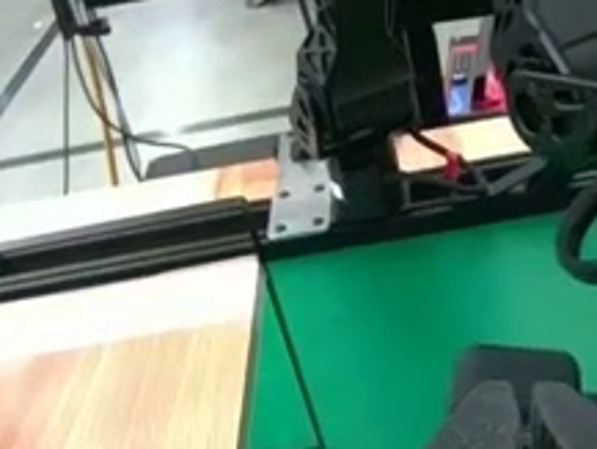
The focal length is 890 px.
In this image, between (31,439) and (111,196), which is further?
(111,196)

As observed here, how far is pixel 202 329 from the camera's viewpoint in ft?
1.37

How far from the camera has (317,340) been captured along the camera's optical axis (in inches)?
24.72

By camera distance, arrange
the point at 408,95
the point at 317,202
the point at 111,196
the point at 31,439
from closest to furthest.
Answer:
1. the point at 31,439
2. the point at 408,95
3. the point at 317,202
4. the point at 111,196

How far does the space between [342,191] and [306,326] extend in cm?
13.3

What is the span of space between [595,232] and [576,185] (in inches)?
1.87

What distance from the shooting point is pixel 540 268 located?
632 millimetres

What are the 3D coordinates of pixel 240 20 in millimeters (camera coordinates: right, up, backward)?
(-226, 861, -3911)

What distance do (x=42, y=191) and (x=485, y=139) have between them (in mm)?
2298

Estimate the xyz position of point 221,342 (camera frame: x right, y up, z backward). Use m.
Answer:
(-0.033, -0.053, -0.405)

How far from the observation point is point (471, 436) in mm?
86

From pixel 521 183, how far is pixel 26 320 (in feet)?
1.28

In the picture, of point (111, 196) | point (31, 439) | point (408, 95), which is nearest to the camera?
point (31, 439)

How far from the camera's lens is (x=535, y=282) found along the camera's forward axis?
2.039ft

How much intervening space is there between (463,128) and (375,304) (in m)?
0.26

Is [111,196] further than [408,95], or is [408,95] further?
[111,196]

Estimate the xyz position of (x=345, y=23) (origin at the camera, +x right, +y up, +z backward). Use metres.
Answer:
(0.033, 0.132, -0.596)

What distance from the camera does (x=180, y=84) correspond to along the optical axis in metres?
3.46

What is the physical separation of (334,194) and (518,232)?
0.16m

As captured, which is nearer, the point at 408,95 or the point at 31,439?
the point at 31,439

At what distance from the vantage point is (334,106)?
2.099 ft

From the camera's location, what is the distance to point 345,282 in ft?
2.23

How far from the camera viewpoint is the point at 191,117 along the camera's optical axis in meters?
3.21
